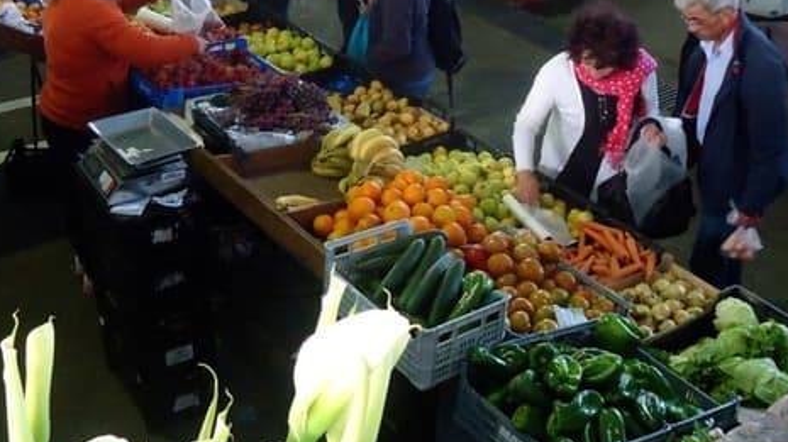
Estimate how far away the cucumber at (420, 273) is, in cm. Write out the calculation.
Endpoints: (445, 239), (403, 314)
Physical span ≈ 28.8 cm
Span in pixels = sqrt((445 - 403)^2 + (314 - 239)^2) = 86 px
Focal length ≈ 1080 px
Depth = focal length * physical span / span in pixels = 1080 * 28.8 / 86 = 361.7 cm
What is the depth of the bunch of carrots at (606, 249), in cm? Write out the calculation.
Endpoints: (575, 236), (652, 274)
Physical span ≈ 33.9 cm
Span in pixels = sqrt((652 - 575)^2 + (274 - 236)^2) = 86 px
Depth = focal length * physical span / span in pixels = 1080 * 33.9 / 86 = 425.7 cm
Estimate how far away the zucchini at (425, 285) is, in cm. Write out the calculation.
Endpoints: (451, 251), (404, 314)
Physical span ≈ 25.7 cm
Span in pixels = sqrt((451 - 404)^2 + (314 - 251)^2) = 79 px
Depth = focal length * physical span / span in pixels = 1080 * 25.7 / 79 = 351.3 cm
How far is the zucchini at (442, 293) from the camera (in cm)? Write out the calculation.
Endpoints: (461, 259), (426, 327)
Physical span ≈ 25.4 cm
Span in pixels = sqrt((461 - 426)^2 + (327 - 259)^2) = 76 px
Depth = focal length * physical span / span in pixels = 1080 * 25.4 / 76 = 360.9 cm
